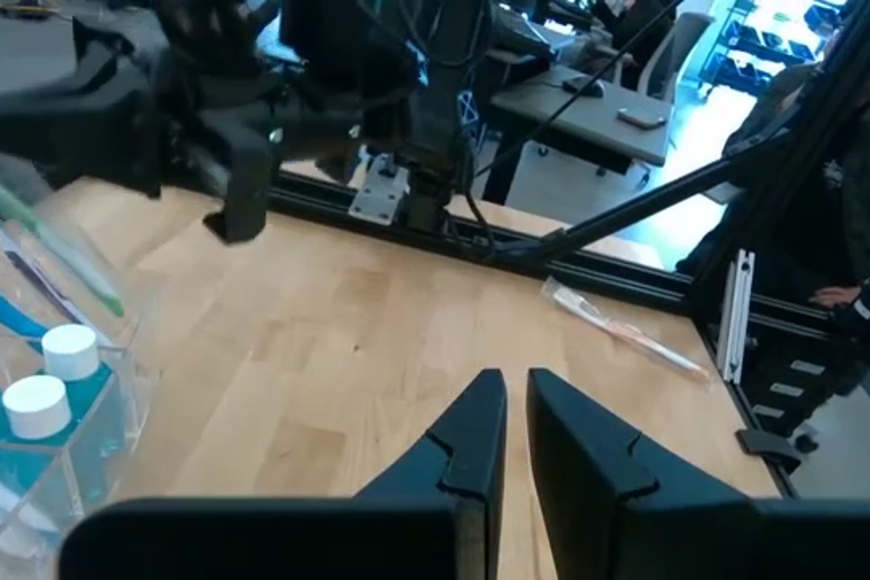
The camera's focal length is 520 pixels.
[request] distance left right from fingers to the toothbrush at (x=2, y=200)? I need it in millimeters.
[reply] Left 255 mm
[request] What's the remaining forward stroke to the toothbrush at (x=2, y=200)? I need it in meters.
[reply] 0.177 m
